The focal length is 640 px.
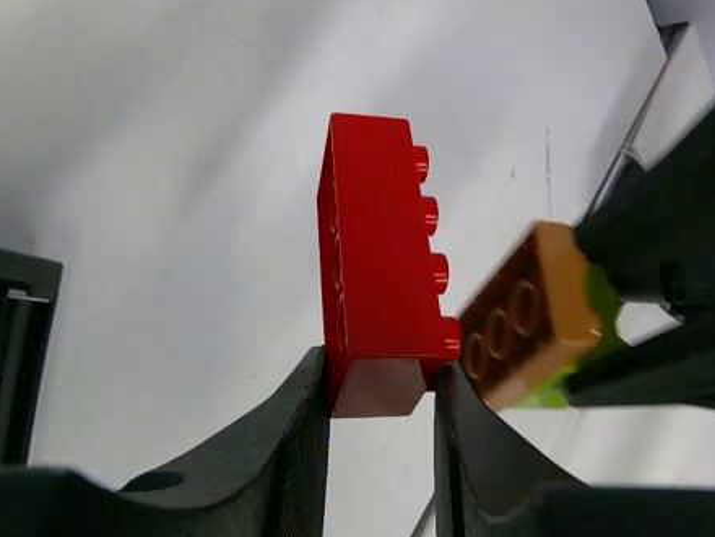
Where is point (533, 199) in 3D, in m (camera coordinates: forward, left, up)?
(0.484, -0.137, 0.053)

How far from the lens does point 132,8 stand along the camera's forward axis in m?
0.291

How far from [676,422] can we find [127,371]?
602 mm

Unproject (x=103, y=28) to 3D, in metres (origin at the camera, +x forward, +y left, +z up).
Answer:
(0.284, 0.109, 0.103)

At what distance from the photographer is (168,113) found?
0.302 metres

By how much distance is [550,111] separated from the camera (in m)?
0.494

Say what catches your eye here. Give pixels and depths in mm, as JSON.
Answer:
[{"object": "red lego", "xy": [374, 274], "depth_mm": 125}]

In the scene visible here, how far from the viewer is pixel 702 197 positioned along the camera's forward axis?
145mm

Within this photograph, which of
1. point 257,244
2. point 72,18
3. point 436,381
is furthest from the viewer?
point 257,244

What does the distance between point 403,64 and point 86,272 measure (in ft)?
0.731

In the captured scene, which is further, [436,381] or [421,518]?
[421,518]

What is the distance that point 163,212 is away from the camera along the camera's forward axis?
0.993 feet

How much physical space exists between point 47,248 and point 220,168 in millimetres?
87

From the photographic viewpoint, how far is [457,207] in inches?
16.86

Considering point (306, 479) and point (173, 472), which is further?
point (306, 479)

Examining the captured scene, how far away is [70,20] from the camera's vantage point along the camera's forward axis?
0.276 meters

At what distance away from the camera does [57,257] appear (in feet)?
0.902

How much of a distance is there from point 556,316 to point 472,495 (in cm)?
7.6
